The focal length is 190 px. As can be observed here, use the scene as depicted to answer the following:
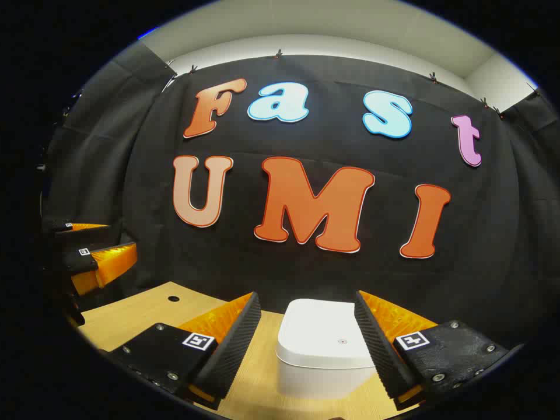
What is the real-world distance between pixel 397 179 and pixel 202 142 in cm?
72.1

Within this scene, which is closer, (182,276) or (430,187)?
(430,187)

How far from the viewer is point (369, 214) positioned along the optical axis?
1.734 ft

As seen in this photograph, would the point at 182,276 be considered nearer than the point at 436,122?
No

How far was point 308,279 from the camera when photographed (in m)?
0.580

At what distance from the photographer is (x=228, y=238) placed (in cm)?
63.3

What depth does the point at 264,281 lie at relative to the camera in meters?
0.616

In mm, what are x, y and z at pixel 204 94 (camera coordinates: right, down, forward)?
(-356, -571, 626)

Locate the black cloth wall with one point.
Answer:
[514, 233]

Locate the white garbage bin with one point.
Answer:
(323, 350)

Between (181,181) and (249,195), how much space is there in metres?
0.301

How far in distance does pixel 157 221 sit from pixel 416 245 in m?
1.019

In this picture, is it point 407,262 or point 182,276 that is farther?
point 182,276

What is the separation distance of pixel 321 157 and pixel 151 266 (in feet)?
2.967

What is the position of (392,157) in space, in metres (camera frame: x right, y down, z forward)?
(0.360, -0.201, 0.507)

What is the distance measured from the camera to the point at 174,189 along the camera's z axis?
0.667 meters

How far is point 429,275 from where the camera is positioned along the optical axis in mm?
477

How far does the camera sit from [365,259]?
1.755 ft

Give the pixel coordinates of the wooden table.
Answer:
[135, 315]

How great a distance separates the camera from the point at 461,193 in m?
0.443
